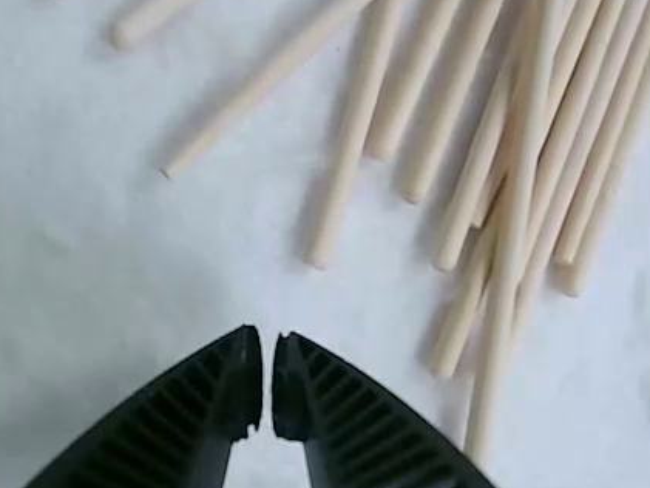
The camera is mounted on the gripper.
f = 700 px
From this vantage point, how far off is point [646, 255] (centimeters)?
19.4 cm.
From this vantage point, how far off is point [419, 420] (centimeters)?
10.6 cm.
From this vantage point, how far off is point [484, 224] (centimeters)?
17.5 cm.
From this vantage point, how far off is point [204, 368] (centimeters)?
11.7 cm.
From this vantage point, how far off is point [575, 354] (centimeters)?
18.5 cm.
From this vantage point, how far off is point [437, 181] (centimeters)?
17.2 cm.
